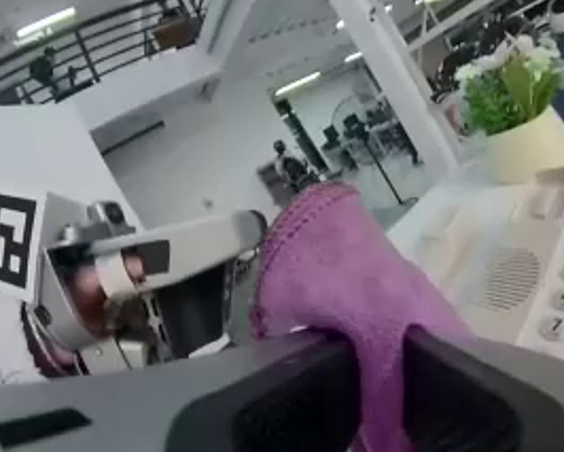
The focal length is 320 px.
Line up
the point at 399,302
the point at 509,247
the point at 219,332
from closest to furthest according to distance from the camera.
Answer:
the point at 399,302, the point at 509,247, the point at 219,332

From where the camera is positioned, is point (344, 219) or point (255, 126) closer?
point (344, 219)

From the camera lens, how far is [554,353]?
4.89 inches

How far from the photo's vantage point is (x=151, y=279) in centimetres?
19.2

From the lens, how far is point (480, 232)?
33.7 cm

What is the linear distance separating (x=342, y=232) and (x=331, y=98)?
589.1 centimetres

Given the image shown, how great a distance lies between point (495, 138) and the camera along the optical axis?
0.354 meters

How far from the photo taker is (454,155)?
1932 millimetres

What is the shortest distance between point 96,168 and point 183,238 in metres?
2.226

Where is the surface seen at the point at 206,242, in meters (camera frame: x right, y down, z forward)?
(-0.045, 0.010, 0.201)

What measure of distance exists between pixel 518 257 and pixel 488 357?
0.158 m

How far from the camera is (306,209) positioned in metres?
0.110

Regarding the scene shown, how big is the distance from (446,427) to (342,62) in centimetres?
599.4

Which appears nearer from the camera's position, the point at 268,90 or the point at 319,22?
the point at 319,22

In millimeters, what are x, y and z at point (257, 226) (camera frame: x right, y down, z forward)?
(-16, 0, 212)

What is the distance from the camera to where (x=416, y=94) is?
1849 millimetres

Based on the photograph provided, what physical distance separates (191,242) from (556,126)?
43.0 cm

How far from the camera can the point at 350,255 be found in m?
0.103

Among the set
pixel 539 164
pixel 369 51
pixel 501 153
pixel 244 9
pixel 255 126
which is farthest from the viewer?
pixel 255 126

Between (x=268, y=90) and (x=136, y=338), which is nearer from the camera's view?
(x=136, y=338)

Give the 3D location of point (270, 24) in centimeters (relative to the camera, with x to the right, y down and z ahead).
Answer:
(-28.0, -252.1, 368.4)

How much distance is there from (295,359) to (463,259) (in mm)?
300

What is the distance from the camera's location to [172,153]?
4.847 meters
